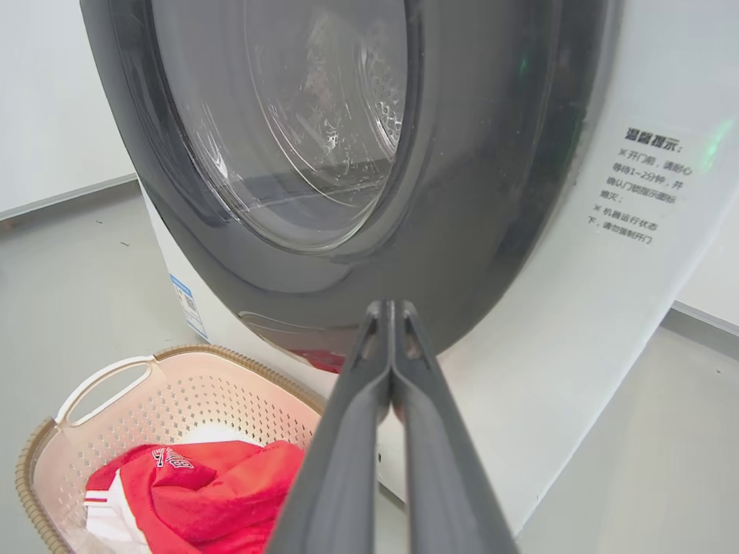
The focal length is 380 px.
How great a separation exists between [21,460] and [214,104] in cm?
34.0

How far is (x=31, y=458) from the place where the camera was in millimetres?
294

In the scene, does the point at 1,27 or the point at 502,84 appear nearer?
the point at 502,84

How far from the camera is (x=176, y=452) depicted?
349mm

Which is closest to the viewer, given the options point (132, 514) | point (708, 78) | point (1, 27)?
point (708, 78)

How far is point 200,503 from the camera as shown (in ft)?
0.907

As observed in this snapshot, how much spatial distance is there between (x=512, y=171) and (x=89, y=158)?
41.58 inches

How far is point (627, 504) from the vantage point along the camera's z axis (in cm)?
39.5

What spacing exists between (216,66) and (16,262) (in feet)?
2.598

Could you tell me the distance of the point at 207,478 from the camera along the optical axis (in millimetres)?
317

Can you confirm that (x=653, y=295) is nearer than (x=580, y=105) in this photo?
No

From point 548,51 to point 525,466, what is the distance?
9.69 inches

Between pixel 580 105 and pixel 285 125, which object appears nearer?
pixel 580 105

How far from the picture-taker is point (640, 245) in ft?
0.525

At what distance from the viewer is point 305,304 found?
0.919ft

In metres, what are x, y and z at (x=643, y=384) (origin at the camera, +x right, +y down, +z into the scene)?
(0.416, 0.163, 0.549)

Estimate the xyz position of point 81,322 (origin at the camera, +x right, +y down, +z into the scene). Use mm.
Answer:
(-497, 78, 645)

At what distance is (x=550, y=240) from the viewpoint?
18.4 centimetres

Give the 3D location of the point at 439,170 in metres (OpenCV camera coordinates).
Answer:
(0.031, -0.047, 0.171)

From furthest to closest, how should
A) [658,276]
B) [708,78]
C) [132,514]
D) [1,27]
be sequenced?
[1,27] > [132,514] > [658,276] > [708,78]

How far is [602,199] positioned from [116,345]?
0.680 m

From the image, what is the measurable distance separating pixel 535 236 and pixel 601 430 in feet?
1.500

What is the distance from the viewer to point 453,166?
0.542 ft
